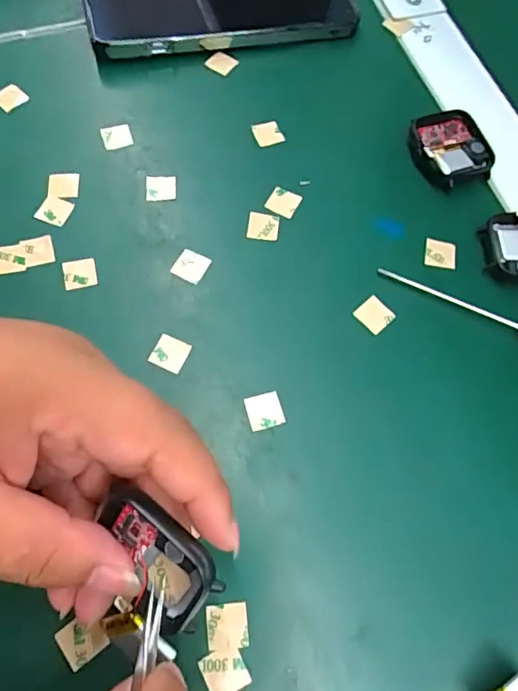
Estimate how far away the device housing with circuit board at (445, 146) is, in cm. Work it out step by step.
Edges: (413, 162), (486, 141)
Physical span: about 4.2 cm
Span in pixels = sqrt((486 - 413)^2 + (162 - 141)^2) = 76 px
Focal length: about 510 px
Depth = focal length * physical span / span in pixels = 510 * 4.2 / 76 = 28.2 cm
